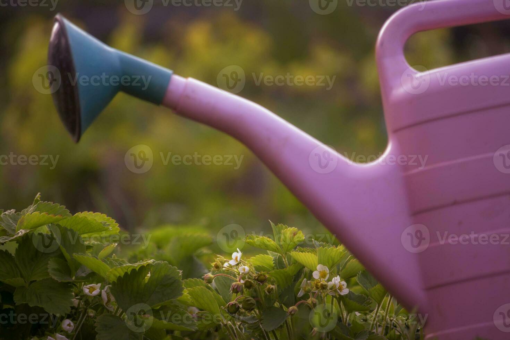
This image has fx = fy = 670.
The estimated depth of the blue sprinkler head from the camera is 53.6 centimeters.
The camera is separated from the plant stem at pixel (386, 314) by 53.1 centimeters.
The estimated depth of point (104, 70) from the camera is 54.2 centimeters.
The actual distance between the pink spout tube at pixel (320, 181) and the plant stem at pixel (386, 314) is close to 11.9 centimeters.
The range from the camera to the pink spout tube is 54.9 centimeters.
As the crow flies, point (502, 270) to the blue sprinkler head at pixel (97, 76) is 35.5 centimeters.
